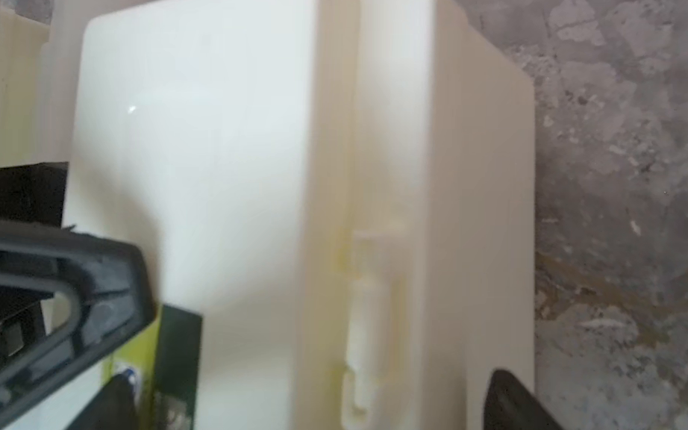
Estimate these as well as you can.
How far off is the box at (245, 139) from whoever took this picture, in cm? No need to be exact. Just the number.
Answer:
9
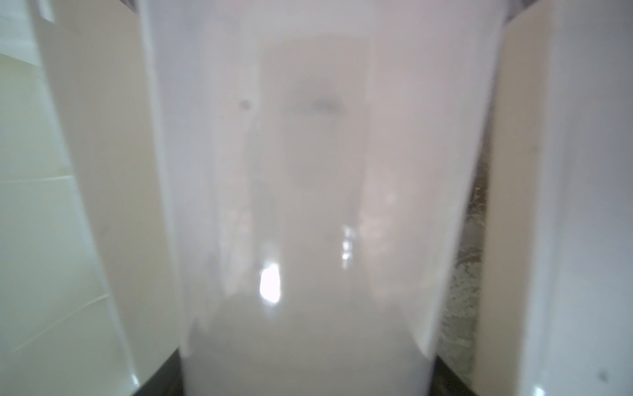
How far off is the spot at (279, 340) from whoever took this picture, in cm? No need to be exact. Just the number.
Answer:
10
